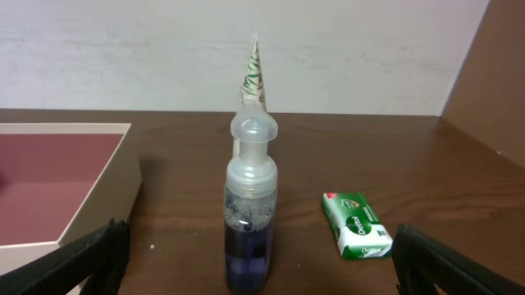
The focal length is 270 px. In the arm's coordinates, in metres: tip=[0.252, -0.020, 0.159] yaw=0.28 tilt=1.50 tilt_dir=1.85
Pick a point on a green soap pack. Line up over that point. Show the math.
Green soap pack: pixel (363, 240)
Going straight down, the gripper lands: below the image
Offset right in the image: about 0.112 m
Offset up in the image: about 0.132 m
Image right, in the arm's axes = (cos(yaw), sin(yaw)) = (cos(0.28), sin(0.28)) = (0.961, 0.276)
Image up, in the arm's axes = (-sin(yaw), cos(yaw)) = (-0.276, 0.961)
Move = offset right * image right + offset up * image up = 0.112 * (0.961, 0.276) + 0.132 * (-0.276, 0.961) = (0.071, 0.158) m
Goal = tip + move = (0.252, -0.020) + (0.071, 0.158) = (0.323, 0.138) m
Length of the move = sqrt(0.071^2 + 0.158^2) = 0.173 m
Lined up before moving (within 0.02 m)? 0.173 >= 0.02, so no
